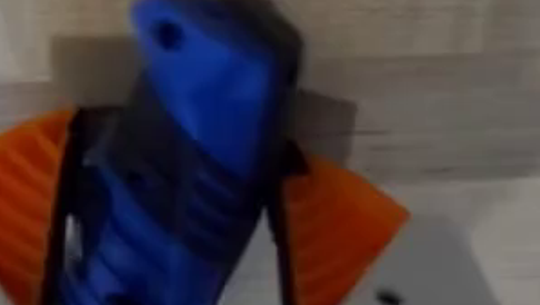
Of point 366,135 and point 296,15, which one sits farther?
point 366,135

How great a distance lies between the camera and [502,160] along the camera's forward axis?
22.0 cm

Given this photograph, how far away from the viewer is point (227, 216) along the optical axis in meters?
0.176

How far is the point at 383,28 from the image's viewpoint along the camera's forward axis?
0.187 m

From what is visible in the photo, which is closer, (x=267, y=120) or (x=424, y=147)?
(x=267, y=120)

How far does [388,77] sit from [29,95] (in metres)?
0.103

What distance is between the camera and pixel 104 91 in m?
0.186

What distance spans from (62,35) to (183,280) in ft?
0.247

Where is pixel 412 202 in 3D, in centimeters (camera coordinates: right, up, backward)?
(4.5, -1.6, -22.5)

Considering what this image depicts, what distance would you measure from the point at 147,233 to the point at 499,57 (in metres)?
0.110

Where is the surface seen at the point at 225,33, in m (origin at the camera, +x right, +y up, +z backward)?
(-0.011, 0.030, -0.165)

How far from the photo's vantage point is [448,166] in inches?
8.61

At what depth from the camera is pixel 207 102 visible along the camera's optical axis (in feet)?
0.547

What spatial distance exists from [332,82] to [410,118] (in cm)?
2.8

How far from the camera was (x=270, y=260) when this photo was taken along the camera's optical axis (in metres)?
0.234

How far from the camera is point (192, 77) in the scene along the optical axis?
0.542ft

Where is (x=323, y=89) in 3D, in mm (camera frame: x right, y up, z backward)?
(15, 18, -196)

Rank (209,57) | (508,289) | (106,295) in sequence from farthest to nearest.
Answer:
(508,289), (106,295), (209,57)

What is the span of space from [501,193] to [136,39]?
12.7 cm

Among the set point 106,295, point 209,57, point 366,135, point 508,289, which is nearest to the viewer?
point 209,57

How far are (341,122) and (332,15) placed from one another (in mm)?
35

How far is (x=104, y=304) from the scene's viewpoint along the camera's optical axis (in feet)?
0.608
